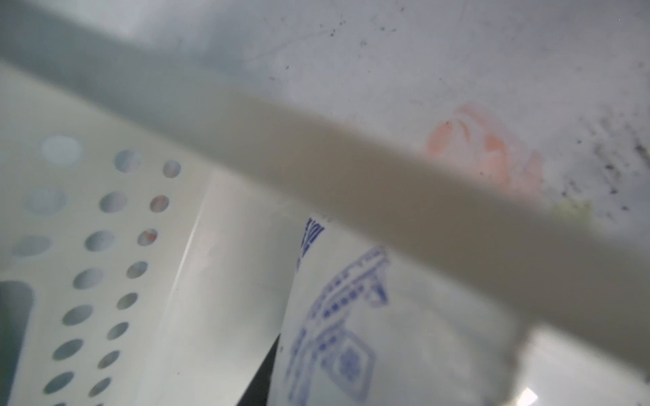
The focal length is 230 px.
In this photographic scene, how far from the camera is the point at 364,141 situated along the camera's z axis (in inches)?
3.74

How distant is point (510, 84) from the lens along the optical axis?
0.271ft

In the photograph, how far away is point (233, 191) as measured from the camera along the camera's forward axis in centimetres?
10.5

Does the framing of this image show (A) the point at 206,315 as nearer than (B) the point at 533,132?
No

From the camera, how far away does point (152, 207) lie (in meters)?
0.09

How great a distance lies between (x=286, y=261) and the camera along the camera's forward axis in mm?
103

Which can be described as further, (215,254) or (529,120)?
(215,254)

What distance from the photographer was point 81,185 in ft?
0.23

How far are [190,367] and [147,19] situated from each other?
16.5 cm

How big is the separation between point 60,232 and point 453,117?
136 mm

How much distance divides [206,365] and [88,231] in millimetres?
76

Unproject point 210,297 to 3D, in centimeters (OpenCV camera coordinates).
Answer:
(-5.7, 3.9, 11.0)

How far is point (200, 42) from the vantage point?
11.1 cm

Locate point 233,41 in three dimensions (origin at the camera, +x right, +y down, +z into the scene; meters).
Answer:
(-0.045, -0.074, 0.107)

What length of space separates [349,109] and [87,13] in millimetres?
155

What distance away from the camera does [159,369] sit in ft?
0.38

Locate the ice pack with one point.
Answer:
(351, 334)
